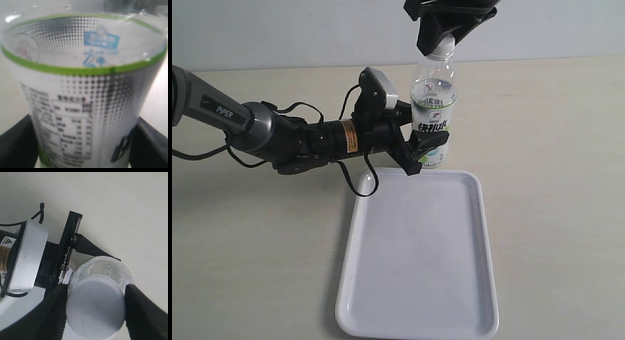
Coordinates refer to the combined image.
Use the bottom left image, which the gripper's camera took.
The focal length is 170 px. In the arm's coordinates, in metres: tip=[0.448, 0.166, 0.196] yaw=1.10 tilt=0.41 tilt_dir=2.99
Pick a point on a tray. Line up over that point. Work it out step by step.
Tray: at (3, 319)
Going straight down, the gripper lands at: (108, 269)
Offset right in the picture ≈ -0.209 m
Offset up in the picture ≈ -0.105 m
Picture right, in the arm's axes = (cos(yaw), sin(yaw)) = (cos(1.10), sin(1.10)) = (0.454, 0.891)
Picture up, in the arm's axes = (-sin(yaw), cos(yaw)) = (-0.891, 0.454)
Move = offset right * picture right + offset up * picture up = -0.209 * (0.454, 0.891) + (-0.105) * (-0.891, 0.454) = (-0.001, -0.234) m
Target = tip + move = (0.448, 0.166) + (-0.001, -0.234) = (0.447, -0.068) m
Distance to move = sqrt((-0.001)^2 + (-0.234)^2) = 0.234 m
Lined up already (within 0.02 m)? 0.234 >= 0.02, so no
